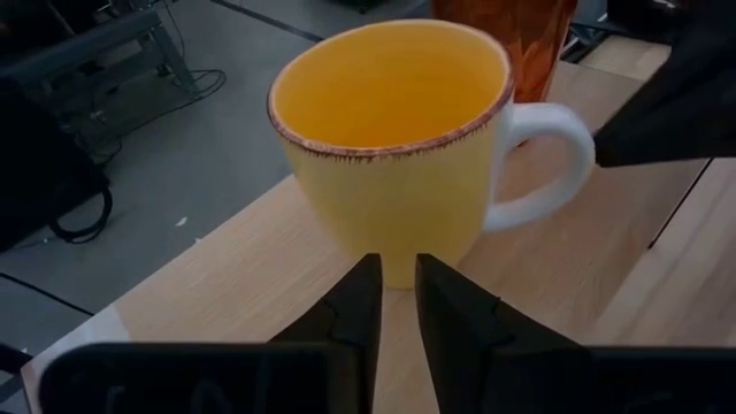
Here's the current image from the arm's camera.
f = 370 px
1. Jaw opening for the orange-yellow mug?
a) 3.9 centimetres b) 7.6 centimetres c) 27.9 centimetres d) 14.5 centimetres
b
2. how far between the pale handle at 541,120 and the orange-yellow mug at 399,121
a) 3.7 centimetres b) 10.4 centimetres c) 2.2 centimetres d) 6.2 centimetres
d
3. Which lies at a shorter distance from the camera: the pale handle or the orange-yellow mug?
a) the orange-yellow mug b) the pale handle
b
